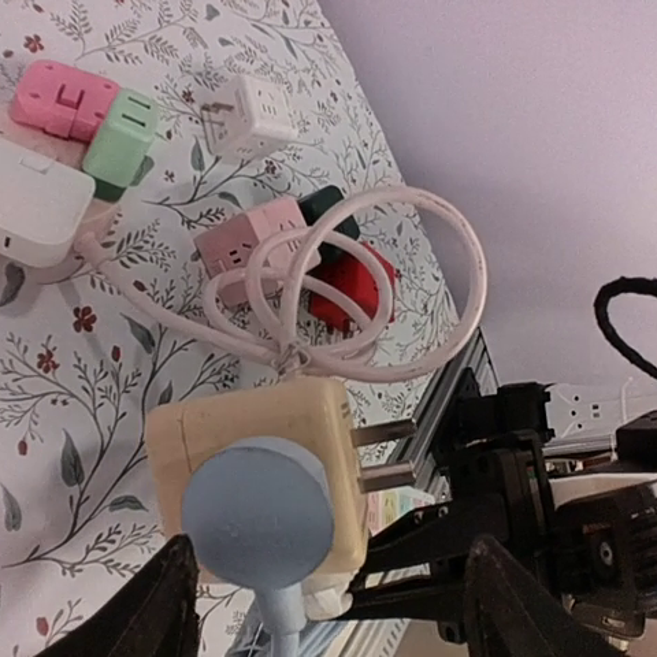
### With x increasing rightward in the image, would sorting the list [the white adapter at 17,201, the beige socket cube at 305,411] by descending x leave it unchanged?
a) yes
b) no
b

### If the robot visits the white adapter first and then the beige socket cube at 305,411, which way does it travel between them, right or left?
a) left
b) right
b

### After rotating the image 180 degrees, would the beige socket cube at 305,411 be shown lower than the white adapter?
a) yes
b) no
b

### Scanning the photo from top to bottom, do you reach the beige socket cube at 305,411 after the white adapter?
a) no
b) yes
b

